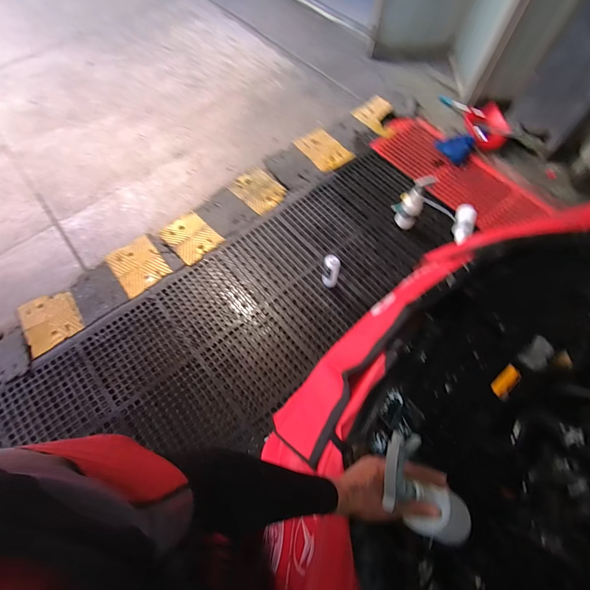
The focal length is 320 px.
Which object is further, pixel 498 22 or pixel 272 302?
pixel 498 22

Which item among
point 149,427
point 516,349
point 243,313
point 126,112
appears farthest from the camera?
point 126,112

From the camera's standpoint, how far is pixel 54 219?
171.8 cm

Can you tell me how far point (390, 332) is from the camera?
698 mm

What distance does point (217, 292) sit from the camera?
61.76 inches

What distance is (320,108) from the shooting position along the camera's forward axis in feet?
6.98

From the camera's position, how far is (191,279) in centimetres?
159.0

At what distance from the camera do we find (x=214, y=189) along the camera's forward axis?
1.91 m

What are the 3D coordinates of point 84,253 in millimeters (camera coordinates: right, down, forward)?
(-1079, -214, 1610)

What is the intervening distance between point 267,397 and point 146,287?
2.648ft

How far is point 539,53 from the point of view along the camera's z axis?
5.782 feet

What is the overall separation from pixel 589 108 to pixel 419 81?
0.96 m

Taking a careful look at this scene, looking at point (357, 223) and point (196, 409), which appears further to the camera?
point (357, 223)

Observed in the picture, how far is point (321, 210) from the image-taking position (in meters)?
1.79

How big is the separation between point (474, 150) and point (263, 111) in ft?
4.46

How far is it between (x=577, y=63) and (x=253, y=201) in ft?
5.85

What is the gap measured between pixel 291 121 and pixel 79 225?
143.1 cm

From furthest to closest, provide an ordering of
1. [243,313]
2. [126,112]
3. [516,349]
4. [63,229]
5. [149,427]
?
[126,112] → [63,229] → [243,313] → [149,427] → [516,349]

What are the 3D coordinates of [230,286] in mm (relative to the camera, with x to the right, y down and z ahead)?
(-325, -40, 1589)

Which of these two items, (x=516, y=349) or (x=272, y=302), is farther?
(x=272, y=302)

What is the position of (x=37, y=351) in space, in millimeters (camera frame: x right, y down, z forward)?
(-1152, 252, 1388)

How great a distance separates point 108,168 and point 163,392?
1.44m

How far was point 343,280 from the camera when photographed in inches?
63.49
